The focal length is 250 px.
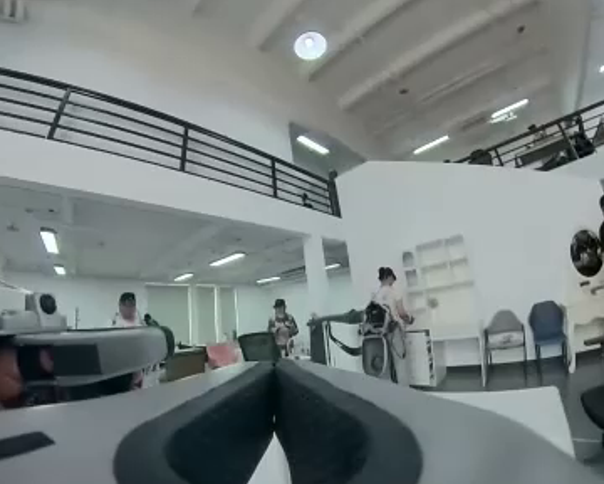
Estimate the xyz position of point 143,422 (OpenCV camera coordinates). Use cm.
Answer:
(-4.3, 5.1, 5.4)

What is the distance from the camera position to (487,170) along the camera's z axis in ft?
9.463

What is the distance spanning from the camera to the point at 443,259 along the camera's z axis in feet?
10.169

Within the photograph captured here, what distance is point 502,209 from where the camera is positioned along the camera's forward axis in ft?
8.860

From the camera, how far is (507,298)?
251.0cm

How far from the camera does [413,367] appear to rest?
2.727 metres

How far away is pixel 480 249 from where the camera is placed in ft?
9.205

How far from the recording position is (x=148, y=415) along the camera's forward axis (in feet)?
0.186

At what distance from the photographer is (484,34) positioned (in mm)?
2717

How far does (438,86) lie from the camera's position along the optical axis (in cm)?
382.9
